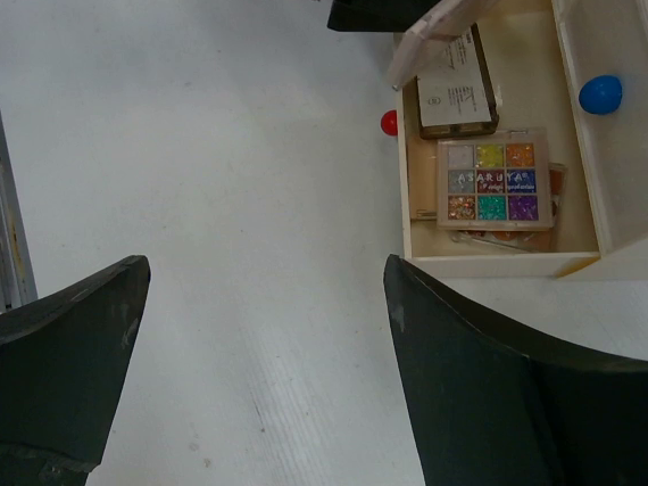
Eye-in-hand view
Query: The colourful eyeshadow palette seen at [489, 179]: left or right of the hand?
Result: right
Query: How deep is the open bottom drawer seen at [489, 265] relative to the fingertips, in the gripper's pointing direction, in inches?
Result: 2.9 inches
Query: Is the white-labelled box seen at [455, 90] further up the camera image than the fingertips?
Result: yes
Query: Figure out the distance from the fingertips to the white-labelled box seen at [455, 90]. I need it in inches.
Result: 9.6 inches
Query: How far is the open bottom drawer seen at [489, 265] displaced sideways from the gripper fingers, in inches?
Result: right by 5.3 inches
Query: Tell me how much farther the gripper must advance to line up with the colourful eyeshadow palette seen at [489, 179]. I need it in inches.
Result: 5.2 inches
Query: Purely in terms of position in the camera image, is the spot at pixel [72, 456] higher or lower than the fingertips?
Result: lower
